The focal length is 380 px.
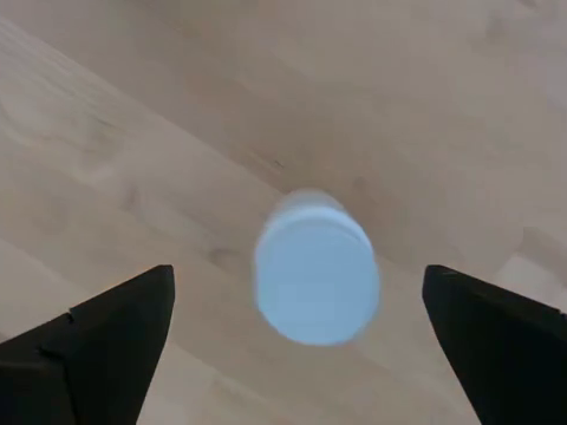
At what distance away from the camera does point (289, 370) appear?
191 mm

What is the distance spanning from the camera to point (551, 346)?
6.7 centimetres

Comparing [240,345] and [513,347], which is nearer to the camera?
[513,347]

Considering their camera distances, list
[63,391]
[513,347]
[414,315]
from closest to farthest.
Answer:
[63,391] → [513,347] → [414,315]

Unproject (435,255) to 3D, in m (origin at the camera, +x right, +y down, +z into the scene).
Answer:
(0.070, 0.020, 0.181)

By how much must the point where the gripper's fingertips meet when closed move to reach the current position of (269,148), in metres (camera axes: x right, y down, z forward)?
(-0.010, -0.048, 0.063)

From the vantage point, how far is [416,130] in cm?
17.2

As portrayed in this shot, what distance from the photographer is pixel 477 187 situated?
0.176 m

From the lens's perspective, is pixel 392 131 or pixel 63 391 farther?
pixel 392 131

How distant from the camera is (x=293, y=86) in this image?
16.9cm

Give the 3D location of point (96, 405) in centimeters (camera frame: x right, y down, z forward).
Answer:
(-3.3, 3.4, 6.5)

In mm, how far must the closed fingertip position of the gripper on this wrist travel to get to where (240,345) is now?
96

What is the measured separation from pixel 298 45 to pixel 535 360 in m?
0.143

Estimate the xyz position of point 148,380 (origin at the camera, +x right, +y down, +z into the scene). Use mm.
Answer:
(-32, 40, 88)

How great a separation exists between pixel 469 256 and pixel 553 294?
44 millimetres

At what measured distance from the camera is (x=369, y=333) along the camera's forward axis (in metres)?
0.188

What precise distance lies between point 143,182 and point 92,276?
55 millimetres

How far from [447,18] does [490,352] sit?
0.462ft

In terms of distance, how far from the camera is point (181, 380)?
0.631ft

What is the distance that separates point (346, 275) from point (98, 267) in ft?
0.439

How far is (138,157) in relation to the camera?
0.174 metres

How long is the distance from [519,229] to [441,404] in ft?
0.308

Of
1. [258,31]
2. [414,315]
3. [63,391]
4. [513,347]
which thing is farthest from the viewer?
[414,315]

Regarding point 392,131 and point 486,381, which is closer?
point 486,381

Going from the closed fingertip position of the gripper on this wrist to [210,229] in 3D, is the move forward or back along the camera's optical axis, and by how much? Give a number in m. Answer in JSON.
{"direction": "forward", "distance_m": 0.070}

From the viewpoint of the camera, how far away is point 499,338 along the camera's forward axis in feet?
0.259

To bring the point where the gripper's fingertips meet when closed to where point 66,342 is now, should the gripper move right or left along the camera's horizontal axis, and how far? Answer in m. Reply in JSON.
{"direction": "left", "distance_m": 0.039}
